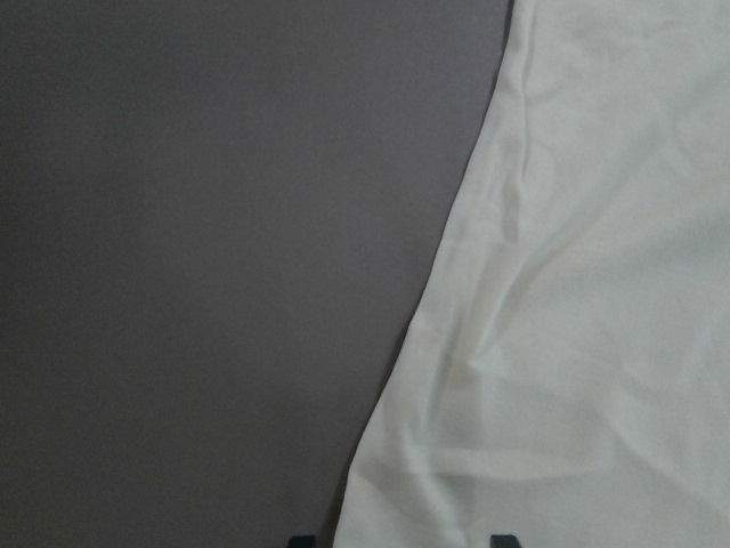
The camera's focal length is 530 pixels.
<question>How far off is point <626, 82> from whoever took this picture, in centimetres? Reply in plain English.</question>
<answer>Point <626, 82> appears at a camera distance of 18.8 centimetres.</answer>
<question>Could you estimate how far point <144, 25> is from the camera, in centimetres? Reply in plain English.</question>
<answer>Point <144, 25> sits 16.8 centimetres from the camera.</answer>
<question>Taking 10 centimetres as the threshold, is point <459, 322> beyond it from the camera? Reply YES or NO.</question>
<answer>YES</answer>
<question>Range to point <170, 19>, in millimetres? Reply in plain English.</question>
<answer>Relative to the camera, point <170, 19> sits at a depth of 169 millimetres.</answer>
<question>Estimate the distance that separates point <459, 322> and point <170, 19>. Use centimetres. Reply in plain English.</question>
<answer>The segment joining point <459, 322> and point <170, 19> has a length of 13.4 centimetres.</answer>
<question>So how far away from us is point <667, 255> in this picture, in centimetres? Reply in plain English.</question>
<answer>In camera coordinates, point <667, 255> has a depth of 18.4 centimetres.</answer>
